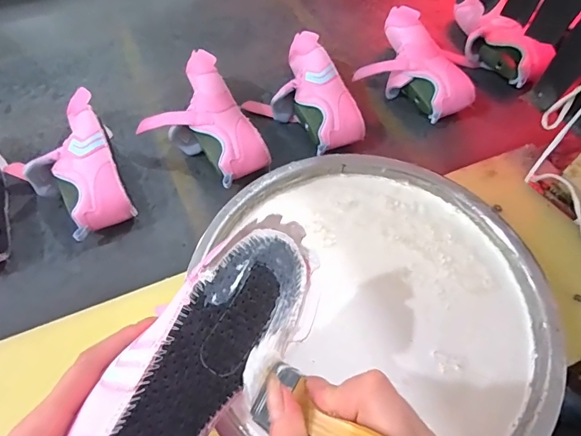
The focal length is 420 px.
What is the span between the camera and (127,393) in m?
0.222

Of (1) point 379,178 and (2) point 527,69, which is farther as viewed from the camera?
(2) point 527,69

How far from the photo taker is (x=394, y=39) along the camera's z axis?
0.768m

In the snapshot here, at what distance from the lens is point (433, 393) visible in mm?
370

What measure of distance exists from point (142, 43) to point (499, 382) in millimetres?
787

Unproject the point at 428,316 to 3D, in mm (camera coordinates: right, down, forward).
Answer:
(132, 94, 403)

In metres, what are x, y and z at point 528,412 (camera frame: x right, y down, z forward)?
(0.200, 0.163, 0.356)

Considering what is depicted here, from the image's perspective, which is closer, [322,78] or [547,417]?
[547,417]

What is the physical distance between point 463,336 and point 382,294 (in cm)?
8.2

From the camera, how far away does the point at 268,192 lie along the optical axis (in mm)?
463

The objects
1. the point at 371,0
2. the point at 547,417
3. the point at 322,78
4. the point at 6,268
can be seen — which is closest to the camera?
the point at 547,417

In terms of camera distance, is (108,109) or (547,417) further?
(108,109)

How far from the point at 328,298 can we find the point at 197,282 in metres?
0.191

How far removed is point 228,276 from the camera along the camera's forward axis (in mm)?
254

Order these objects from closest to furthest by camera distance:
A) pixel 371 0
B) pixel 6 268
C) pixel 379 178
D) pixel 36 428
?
1. pixel 36 428
2. pixel 379 178
3. pixel 6 268
4. pixel 371 0

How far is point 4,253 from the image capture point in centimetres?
52.7

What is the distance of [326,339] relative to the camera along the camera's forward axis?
38.9cm

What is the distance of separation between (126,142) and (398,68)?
0.476m

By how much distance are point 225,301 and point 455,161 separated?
527mm

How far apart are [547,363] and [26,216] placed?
0.654 m

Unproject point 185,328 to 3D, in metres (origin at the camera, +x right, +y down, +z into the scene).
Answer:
(-0.060, 0.063, 0.237)

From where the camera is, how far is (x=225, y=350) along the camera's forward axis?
0.820 feet

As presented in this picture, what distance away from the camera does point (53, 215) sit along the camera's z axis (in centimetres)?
58.4
